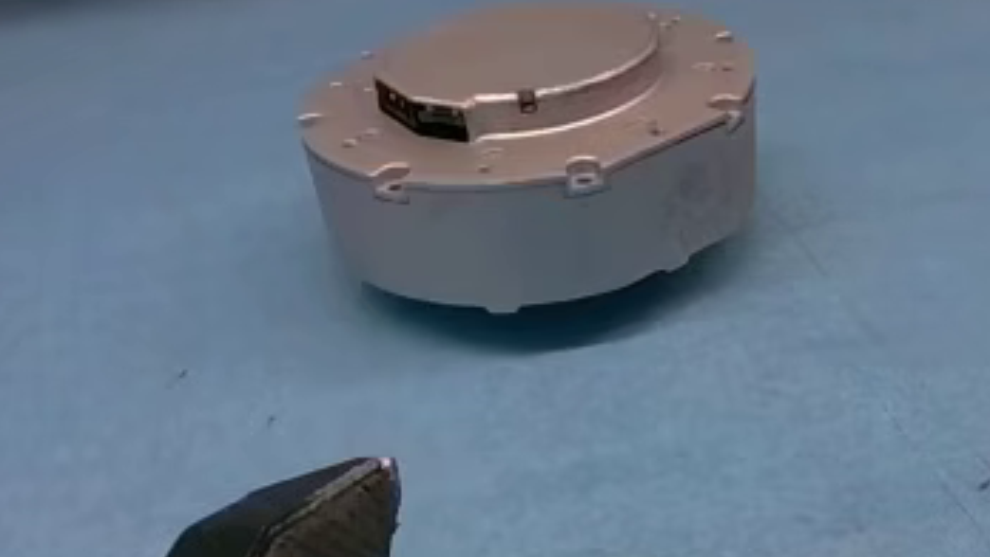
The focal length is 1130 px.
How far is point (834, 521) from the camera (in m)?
0.192
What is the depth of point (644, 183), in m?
0.233
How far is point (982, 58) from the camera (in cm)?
34.4
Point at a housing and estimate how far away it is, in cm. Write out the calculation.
Pixel: (533, 206)
Edge pixels: (318, 191), (755, 115)
Apparent span = √((755 − 318)² + (191 − 115)²) = 444 px
True span ≈ 9.6 cm
Depth = focal length × true span / apparent span = 1130 × 9.6 / 444 = 24.4 cm
